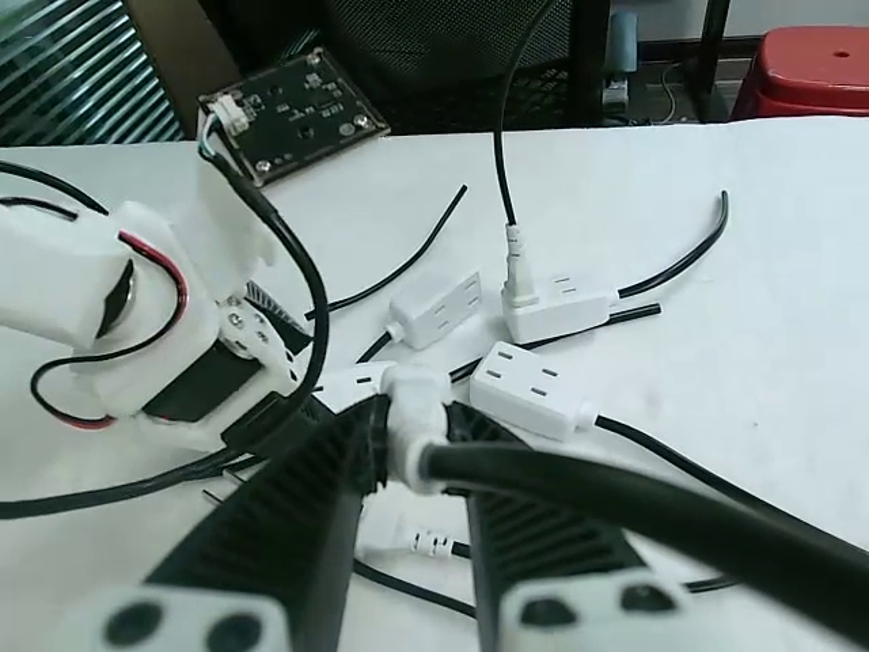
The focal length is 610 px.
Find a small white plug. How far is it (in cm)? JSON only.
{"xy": [427, 311], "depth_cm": 29.1}
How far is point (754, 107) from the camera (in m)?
1.011
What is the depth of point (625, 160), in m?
0.398
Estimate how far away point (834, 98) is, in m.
0.899
